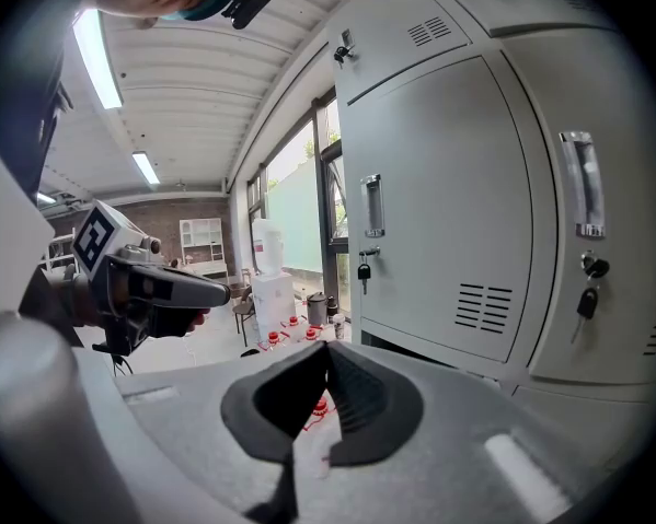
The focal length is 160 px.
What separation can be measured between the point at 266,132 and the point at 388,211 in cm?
246.0

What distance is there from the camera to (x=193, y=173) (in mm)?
2758

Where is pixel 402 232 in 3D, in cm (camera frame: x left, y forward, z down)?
(-11.7, 24.7, -4.6)

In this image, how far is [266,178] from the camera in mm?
2675

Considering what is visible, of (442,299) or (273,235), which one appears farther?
(273,235)

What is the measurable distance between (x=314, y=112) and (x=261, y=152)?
136.4 cm

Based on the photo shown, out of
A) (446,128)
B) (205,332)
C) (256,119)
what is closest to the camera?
(446,128)

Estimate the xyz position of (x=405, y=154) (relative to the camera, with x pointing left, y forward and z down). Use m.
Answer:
(-0.121, 0.218, -0.166)

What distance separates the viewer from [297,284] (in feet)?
7.251

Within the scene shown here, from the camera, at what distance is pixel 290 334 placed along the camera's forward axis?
47.18 inches

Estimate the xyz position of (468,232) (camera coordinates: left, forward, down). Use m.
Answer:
(-0.179, 0.175, -0.037)

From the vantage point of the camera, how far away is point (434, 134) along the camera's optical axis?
177mm

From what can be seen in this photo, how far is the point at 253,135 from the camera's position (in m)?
1.904

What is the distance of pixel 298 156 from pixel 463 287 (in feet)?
7.188

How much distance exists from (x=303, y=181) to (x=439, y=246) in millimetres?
1844

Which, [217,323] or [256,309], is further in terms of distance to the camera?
[217,323]

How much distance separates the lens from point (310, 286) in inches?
78.02

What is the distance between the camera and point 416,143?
0.659 feet

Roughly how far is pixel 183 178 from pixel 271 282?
3.834 meters

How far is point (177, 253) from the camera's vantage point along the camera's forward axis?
315.4 cm

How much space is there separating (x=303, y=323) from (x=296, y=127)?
229.2cm

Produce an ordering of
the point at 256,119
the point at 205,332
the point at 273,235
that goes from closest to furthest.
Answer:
the point at 273,235, the point at 256,119, the point at 205,332

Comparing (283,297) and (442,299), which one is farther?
(283,297)
